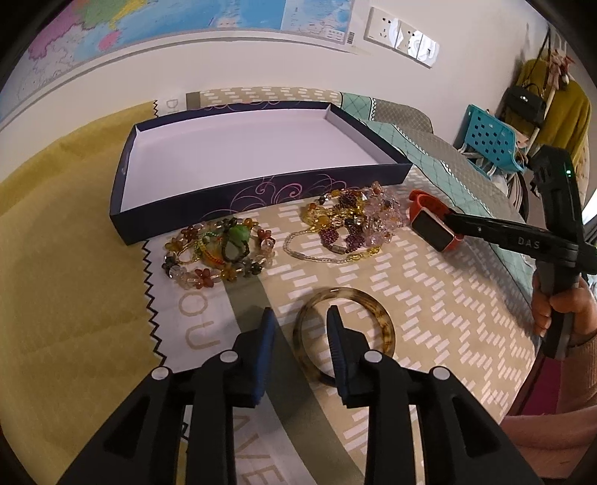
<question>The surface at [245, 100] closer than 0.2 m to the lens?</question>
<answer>no</answer>
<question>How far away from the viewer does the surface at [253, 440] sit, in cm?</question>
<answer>8.5 cm</answer>
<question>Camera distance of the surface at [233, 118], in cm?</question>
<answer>26.1 cm</answer>
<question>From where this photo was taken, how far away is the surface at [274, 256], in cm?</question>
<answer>15.6 cm</answer>
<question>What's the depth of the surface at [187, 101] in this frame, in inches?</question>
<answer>10.3 in</answer>
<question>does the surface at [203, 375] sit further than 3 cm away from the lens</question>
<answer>yes</answer>
